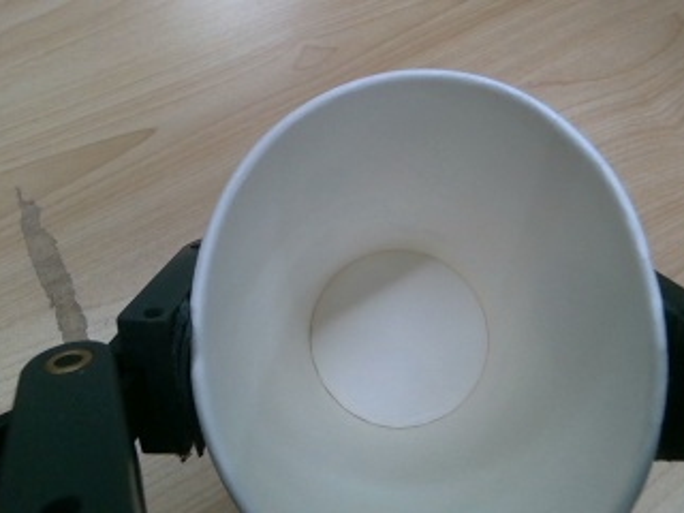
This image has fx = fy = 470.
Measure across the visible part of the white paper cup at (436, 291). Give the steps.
Physical size ≈ 7.1 cm
Edges: (193, 291), (655, 291)
Size in the image = 655 - 193 = 462 px
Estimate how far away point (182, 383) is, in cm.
7.2
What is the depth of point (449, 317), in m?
0.132
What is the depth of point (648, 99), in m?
0.209
